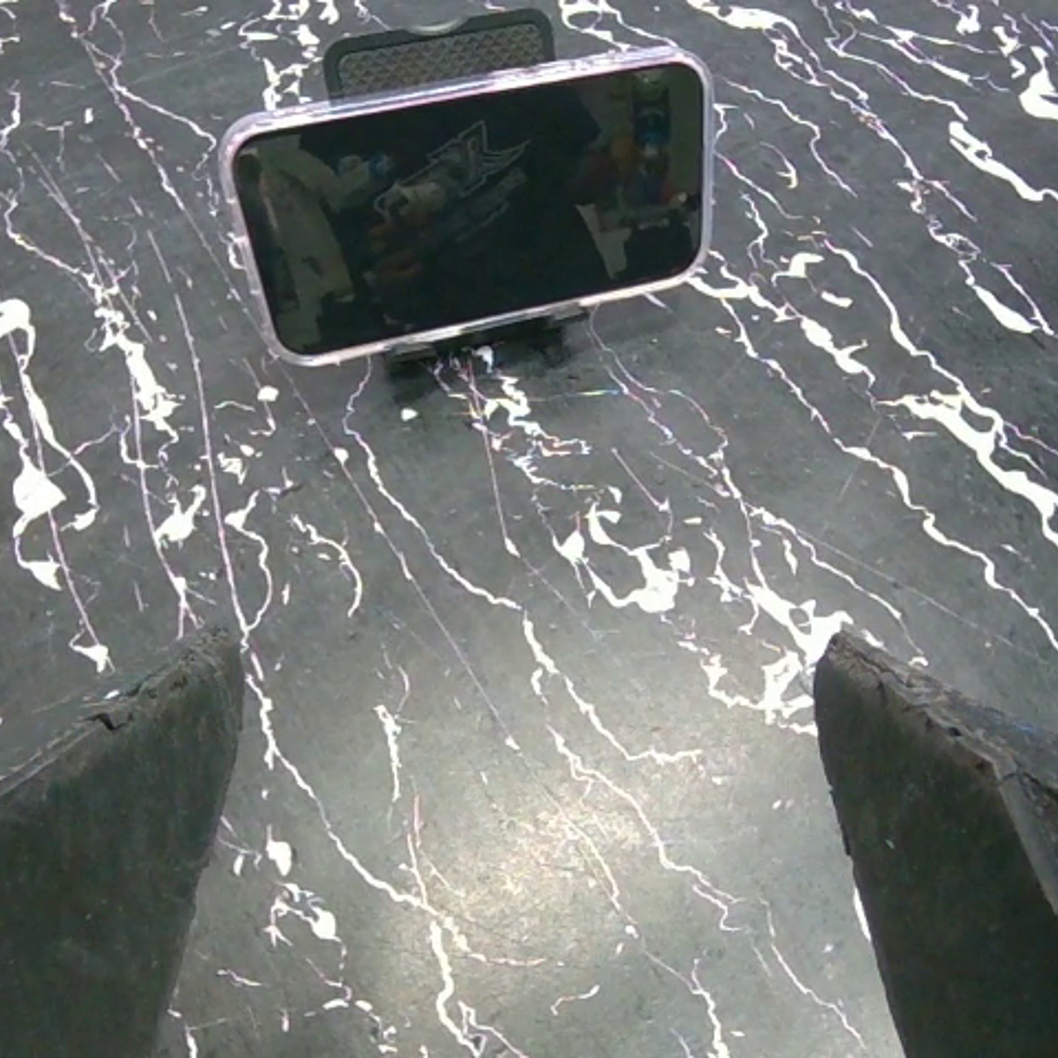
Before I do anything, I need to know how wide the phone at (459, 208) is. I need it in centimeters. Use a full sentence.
A gripper closing on the phone at (459, 208) needs an opening of about 7.5 cm.
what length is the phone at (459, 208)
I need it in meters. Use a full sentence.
The actual length of the phone at (459, 208) is close to 0.149 m.
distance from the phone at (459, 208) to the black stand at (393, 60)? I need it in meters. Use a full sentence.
Measured in 3D, the distance from the phone at (459, 208) to the black stand at (393, 60) is 0.044 m.
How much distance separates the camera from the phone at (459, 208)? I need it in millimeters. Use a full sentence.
The camera sees the phone at (459, 208) at a depth of 290 mm.
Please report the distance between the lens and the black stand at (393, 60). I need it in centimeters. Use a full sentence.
The distance from the camera to the black stand at (393, 60) is 27.1 cm.
